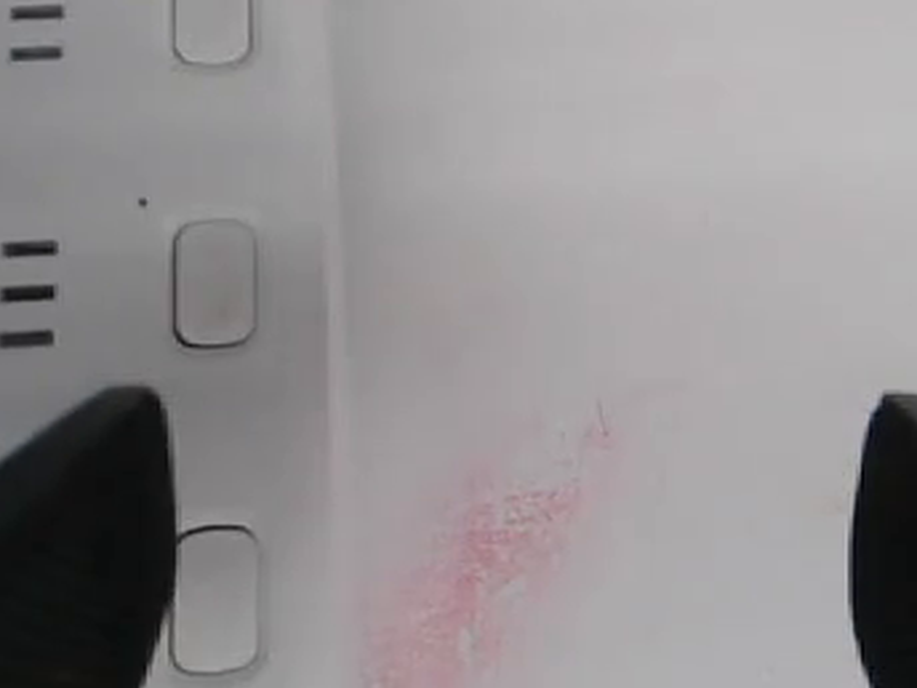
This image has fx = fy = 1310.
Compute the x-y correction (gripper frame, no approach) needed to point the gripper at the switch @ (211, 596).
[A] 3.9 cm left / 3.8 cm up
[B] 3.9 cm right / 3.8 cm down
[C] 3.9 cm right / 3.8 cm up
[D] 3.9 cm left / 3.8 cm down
[D] 3.9 cm left / 3.8 cm down

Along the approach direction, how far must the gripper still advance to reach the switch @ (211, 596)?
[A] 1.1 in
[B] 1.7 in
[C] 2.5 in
[B] 1.7 in

